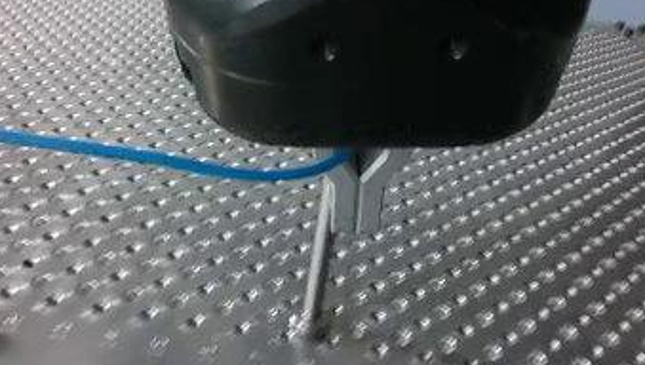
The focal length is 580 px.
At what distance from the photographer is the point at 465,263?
0.31 metres

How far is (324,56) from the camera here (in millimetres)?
79

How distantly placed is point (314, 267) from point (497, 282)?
0.12 m

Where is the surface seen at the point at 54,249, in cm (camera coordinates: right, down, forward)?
(-12.7, 3.2, 27.2)

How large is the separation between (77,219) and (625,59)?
1.974ft

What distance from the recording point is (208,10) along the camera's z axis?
0.258 ft

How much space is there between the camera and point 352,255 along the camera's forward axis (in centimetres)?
30.0

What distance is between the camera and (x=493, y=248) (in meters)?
0.32

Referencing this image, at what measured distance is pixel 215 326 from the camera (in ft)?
0.81

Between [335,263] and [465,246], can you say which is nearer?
[335,263]

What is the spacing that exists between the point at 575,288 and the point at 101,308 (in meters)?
0.23

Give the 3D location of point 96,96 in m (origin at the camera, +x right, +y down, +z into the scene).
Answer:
(-0.161, -0.062, 0.409)

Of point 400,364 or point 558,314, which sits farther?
point 558,314

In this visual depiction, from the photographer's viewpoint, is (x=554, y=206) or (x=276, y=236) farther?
(x=554, y=206)

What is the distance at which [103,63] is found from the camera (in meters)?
0.46

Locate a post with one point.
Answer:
[316,265]

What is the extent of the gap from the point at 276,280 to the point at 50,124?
195mm

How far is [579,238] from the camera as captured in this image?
342mm
